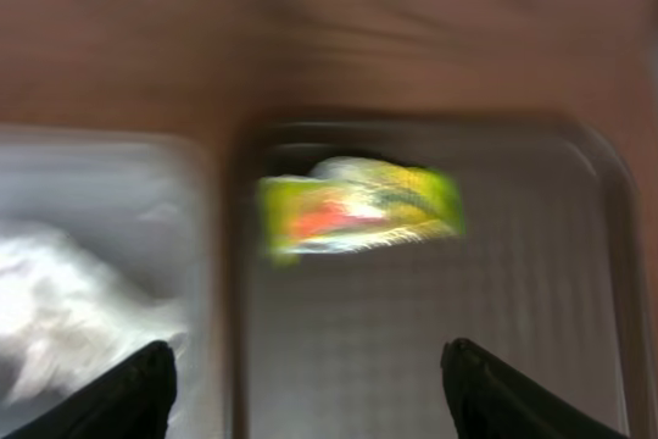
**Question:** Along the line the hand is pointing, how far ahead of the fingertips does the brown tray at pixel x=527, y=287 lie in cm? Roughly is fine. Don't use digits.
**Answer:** Sixteen centimetres

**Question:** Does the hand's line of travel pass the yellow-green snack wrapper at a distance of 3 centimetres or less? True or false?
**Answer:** False

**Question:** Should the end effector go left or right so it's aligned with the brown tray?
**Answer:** Right

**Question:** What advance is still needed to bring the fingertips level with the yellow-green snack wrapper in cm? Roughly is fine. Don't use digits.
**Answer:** Seventeen centimetres

